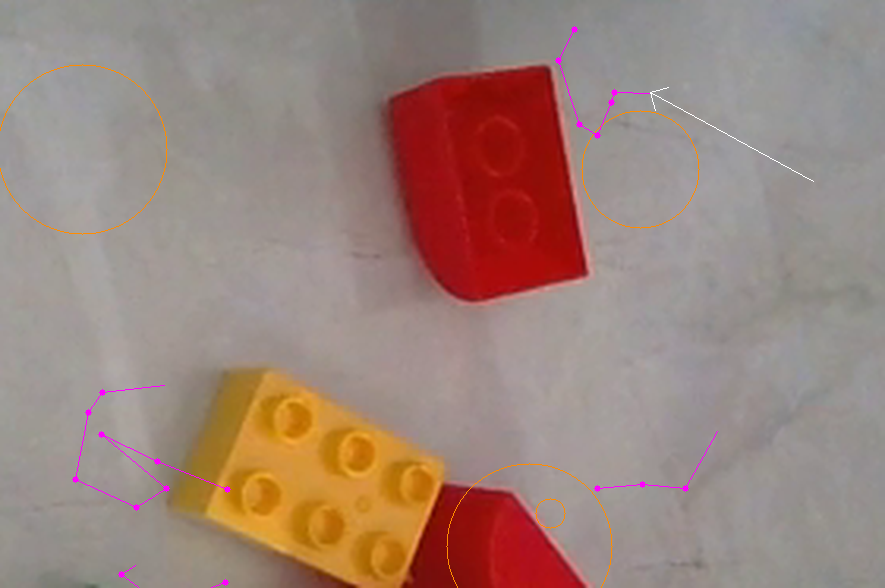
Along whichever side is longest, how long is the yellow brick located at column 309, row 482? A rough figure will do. 5 centimetres
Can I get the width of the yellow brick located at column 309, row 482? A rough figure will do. 3 centimetres
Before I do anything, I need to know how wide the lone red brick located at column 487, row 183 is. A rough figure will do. 4 centimetres
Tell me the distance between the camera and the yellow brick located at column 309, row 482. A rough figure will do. 25 centimetres
